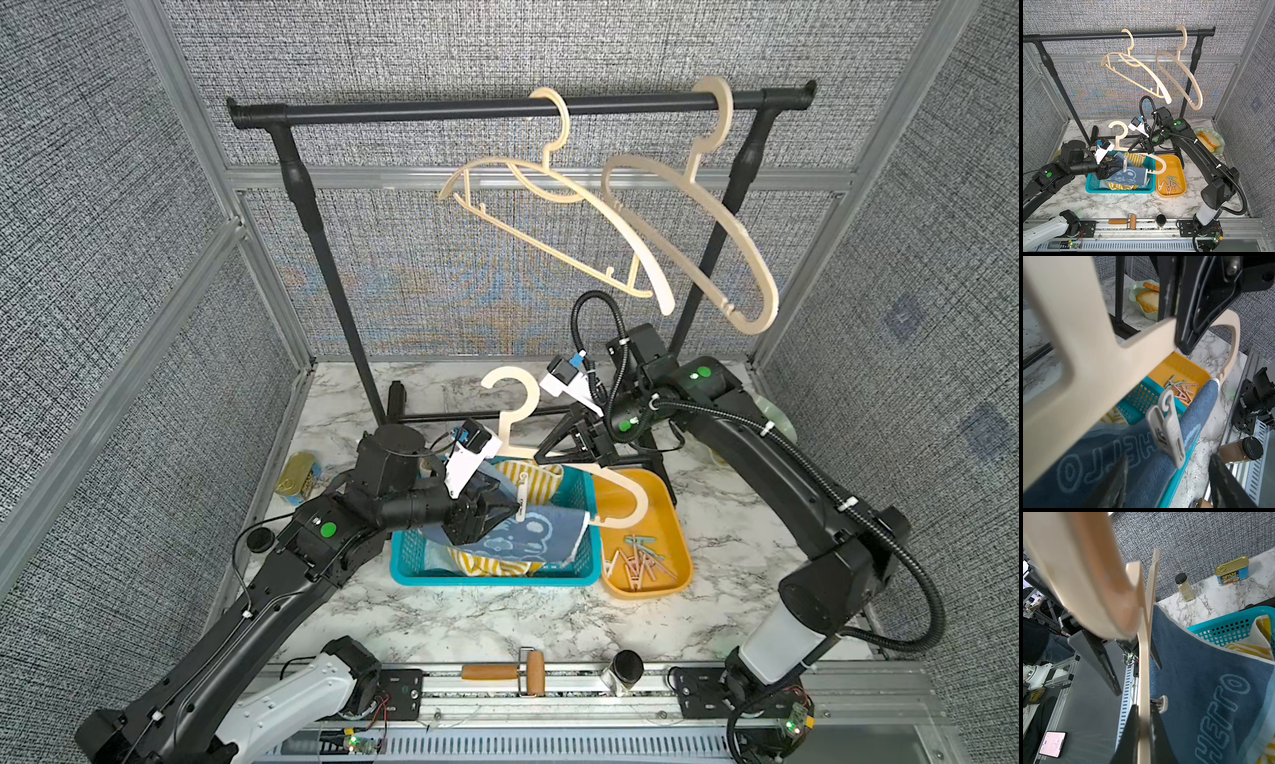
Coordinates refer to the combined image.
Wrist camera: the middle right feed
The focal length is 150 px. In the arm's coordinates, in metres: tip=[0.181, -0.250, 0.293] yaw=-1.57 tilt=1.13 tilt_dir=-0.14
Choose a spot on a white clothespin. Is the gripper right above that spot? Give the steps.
White clothespin: at (1168, 431)
Spot straight below the gripper: (1160, 464)
Error right in the image ≈ -0.002 m
Error up in the image ≈ 0.014 m
Image right, in the arm's axes = (cos(yaw), sin(yaw)) = (cos(-1.57), sin(-1.57)) = (0.001, -1.000)
Image up, in the arm's axes = (-sin(yaw), cos(yaw)) = (1.000, 0.001)
Move = error right × image right + error up × image up = -0.002 × (0.001, -1.000) + 0.014 × (1.000, 0.001) = (0.014, 0.002) m
Target = tip + move = (0.181, -0.250) + (0.014, 0.002) = (0.195, -0.248) m
Distance to move = √(0.014² + 0.002²) = 0.014 m
Lined up (within 0.02 m)? 0.014 < 0.02, so yes
